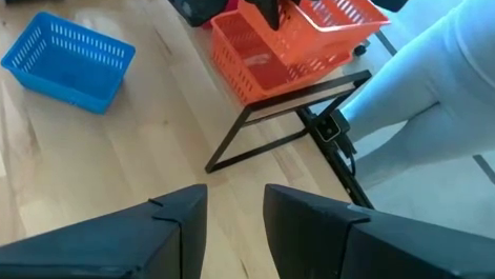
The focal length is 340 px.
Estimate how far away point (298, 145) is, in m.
0.60
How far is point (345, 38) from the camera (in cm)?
35.6
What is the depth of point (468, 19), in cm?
66.0
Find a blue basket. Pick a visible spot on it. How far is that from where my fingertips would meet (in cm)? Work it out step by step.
Where the fingertips would meet: pixel (237, 203), depth: about 11.0 cm
Blue basket: pixel (68, 62), depth: about 55.3 cm
Forward = object depth - fingertip depth = 55.3 - 11.0 = 44.3 cm
Right of the fingertips: about -23.3 cm
Down from the fingertips: about -15.0 cm
Total distance = sqrt(forward^2 + right^2 + down^2) = sqrt(44.3^2 + (-23.3)^2 + (-15.0)^2) = 52.3 cm
